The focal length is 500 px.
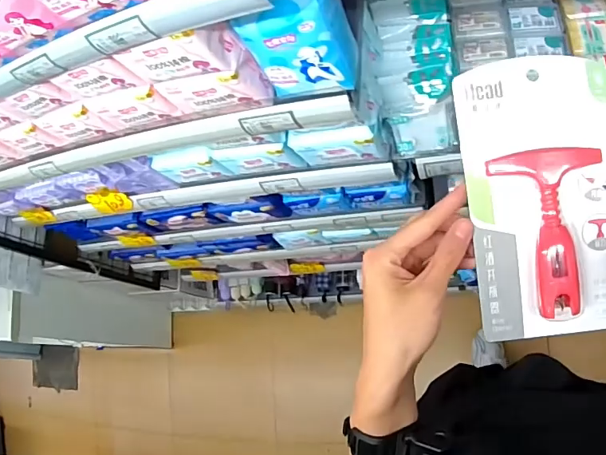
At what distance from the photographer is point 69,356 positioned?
2.154 meters

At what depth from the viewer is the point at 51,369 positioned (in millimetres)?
2231

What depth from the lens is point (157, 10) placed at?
1.141 feet

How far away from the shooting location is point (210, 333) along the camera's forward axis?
6.002 feet

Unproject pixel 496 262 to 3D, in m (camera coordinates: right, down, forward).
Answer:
(0.150, 0.027, 0.363)

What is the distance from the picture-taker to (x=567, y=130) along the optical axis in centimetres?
32.4

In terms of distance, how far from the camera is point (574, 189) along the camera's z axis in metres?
0.333

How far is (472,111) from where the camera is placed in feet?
1.143

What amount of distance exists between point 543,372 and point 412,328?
0.296 meters

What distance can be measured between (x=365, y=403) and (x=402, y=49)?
44.6cm

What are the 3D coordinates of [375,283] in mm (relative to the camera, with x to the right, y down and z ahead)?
(54, 42, 366)

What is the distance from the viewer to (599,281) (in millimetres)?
336

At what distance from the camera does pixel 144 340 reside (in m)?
2.013

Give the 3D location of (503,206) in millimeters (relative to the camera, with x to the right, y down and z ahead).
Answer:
(150, -17, 350)
